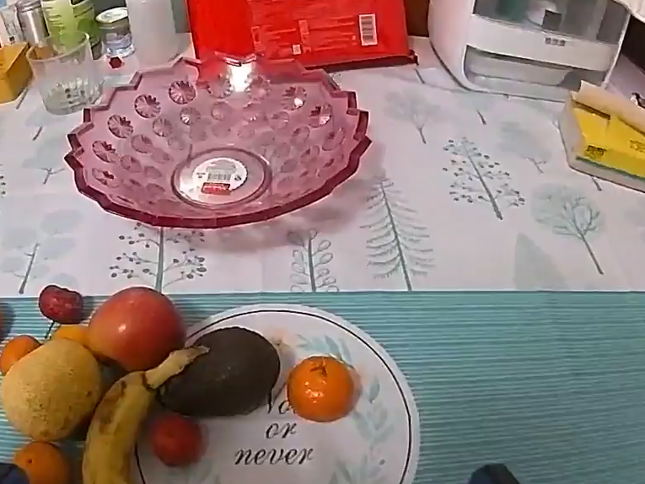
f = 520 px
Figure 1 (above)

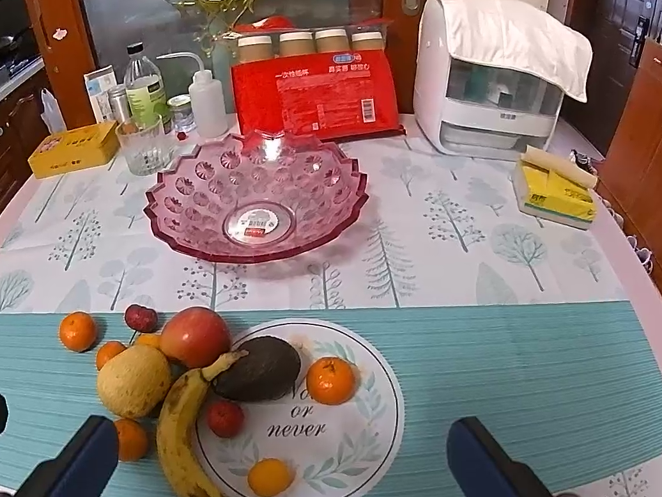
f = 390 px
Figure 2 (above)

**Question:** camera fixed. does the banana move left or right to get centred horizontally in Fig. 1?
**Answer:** right

